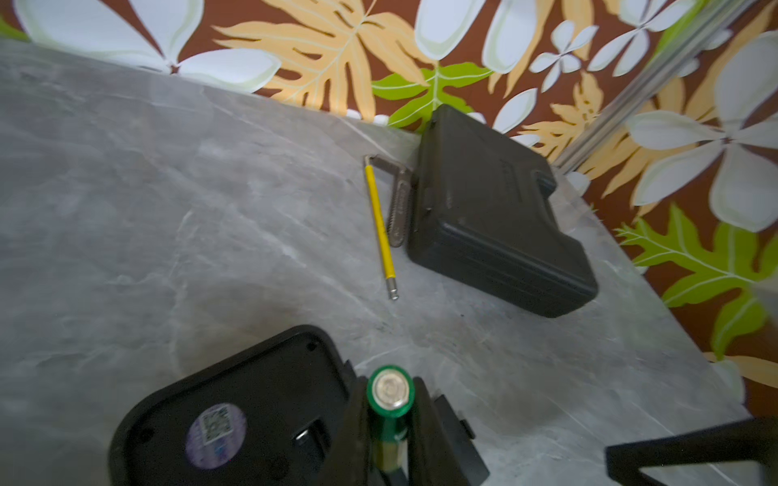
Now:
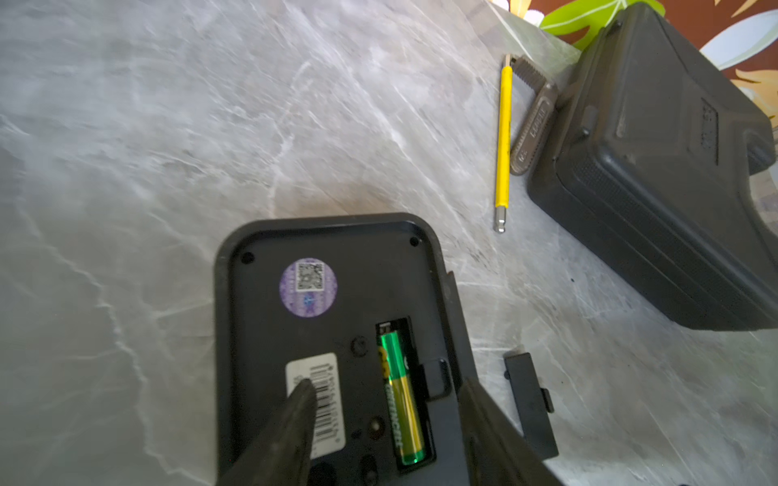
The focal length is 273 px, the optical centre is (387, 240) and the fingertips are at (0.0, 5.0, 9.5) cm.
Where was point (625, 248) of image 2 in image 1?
[487, 278]
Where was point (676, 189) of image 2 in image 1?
[498, 230]
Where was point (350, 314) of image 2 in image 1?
[263, 441]
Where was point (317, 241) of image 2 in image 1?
[217, 386]
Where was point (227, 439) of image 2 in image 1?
out of view
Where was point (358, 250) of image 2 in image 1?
[259, 377]
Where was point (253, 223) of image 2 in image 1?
[147, 398]
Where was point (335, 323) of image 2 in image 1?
[249, 458]
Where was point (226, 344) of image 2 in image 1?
out of view
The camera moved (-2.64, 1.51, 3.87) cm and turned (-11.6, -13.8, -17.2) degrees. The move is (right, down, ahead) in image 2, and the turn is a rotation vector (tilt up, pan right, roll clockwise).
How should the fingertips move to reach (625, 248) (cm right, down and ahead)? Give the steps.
Match in image 1: (487, 278)
Lens distortion: small
Without the rotation = (487, 278) rotated by (11.6, 13.8, 17.2) degrees = (557, 266)
Shift in x = 557 − 625 = -68 px
Pixels from centre = 557 − 387 = 170 px
Depth = (focal length × move right − pixels from centre × move ahead) ÷ shift = (273 × (-2.64) − 170 × 3.87) ÷ (-68) = (-720.72 − 657.9) ÷ (-68) = -1378.62 ÷ (-68) = 20.3 cm
Right of the camera = (x − centre x) × depth ÷ focal length = (625 − 387) × 20.3 ÷ 273 = 17.7 cm
Down from the camera = (y − centre y) × depth ÷ focal length = (248 − 240) × 20.3 ÷ 273 = 0.6 cm
From the fingertips = (right, down, depth) − fingertips = (17.7, 0.6, 20.3) − (0.0, 5.0, 9.5) = (17.7, -4.4, 10.8) cm
Would closing now pinch that exact spot? no
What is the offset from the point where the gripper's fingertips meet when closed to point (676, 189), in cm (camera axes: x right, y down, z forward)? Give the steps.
Match in image 1: (498, 230)
Lens distortion: small
Without the rotation = (498, 230) rotated by (11.6, 13.8, 17.2) degrees = (593, 219)
Shift in x = 593 − 676 = -83 px
Pixels from centre = 593 − 387 = 206 px
Depth = (focal length × move right − pixels from centre × move ahead) ÷ shift = (273 × (-2.64) − 206 × 3.87) ÷ (-83) = (-720.72 − 797.22) ÷ (-83) = -1517.94 ÷ (-83) = 18.3 cm
Right of the camera ≈ 19.5 cm
Down from the camera ≈ -3.2 cm
From the fingertips = (right, down, depth) − fingertips = (19.5, -3.2, 18.3) − (0.0, 5.0, 9.5) = (19.5, -8.2, 8.8) cm
Would closing now pinch that exact spot? no
